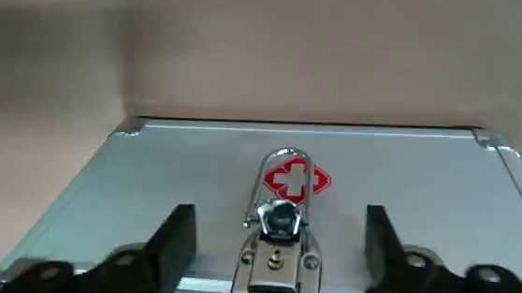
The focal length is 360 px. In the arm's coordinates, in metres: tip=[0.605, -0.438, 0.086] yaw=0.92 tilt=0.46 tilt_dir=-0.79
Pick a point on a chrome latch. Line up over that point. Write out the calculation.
Chrome latch: pixel (279, 263)
Spot straight below the gripper: (281, 217)
Offset right in the image ≈ 0.002 m
Offset up in the image ≈ 0.001 m
Image right, in the arm's axes = (cos(yaw), sin(yaw)) = (cos(0.92), sin(0.92)) = (0.606, 0.796)
Image up, in the arm's axes = (-sin(yaw), cos(yaw)) = (-0.796, 0.606)
Move = offset right · image right + offset up · image up = 0.002 · (0.606, 0.796) + 0.001 · (-0.796, 0.606) = (0.000, 0.002) m
New position = tip + move = (0.605, -0.438) + (0.000, 0.002) = (0.605, -0.436) m
Distance to move = √(0.000² + 0.002²) = 0.002 m
Already lined up (within 0.02 m)? 0.002 < 0.02, so yes
